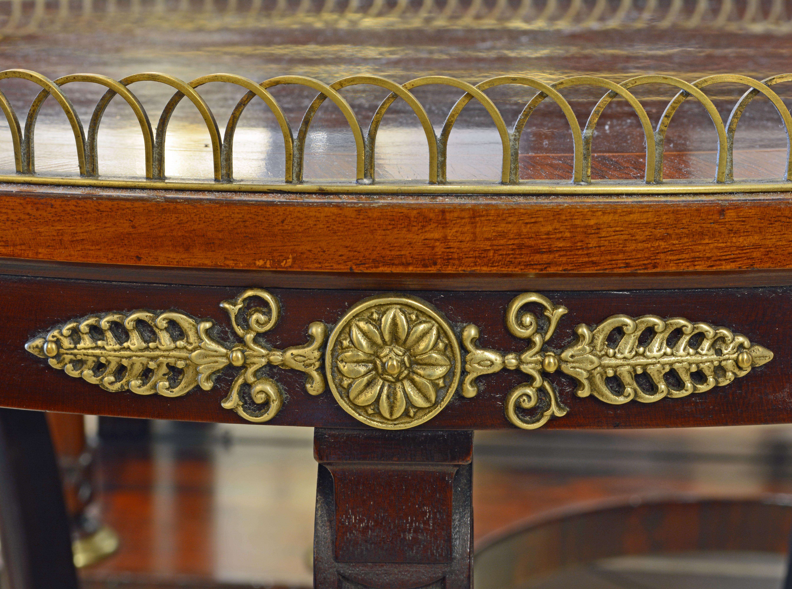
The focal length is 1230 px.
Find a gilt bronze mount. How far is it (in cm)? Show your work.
Position in the image: (397, 361)
Edge pixels: (31, 349), (768, 361)
Apparent size = √((768 - 31)² + (361 - 349)²) = 737 px
Physical size ≈ 24.7 cm
Depth = focal length × physical size / apparent size = 1230 × 24.7 / 737 = 41.2 cm
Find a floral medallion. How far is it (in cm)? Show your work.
Position in the image: (394, 361)
Edge pixels: (327, 347), (459, 376)
Apparent size = √((459 - 327)² + (376 - 347)²) = 135 px
Physical size ≈ 4.5 cm
Depth = focal length × physical size / apparent size = 1230 × 4.5 / 135 = 41.0 cm
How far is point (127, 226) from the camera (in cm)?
39.2
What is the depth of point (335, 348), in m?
0.410
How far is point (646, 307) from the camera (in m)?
0.409
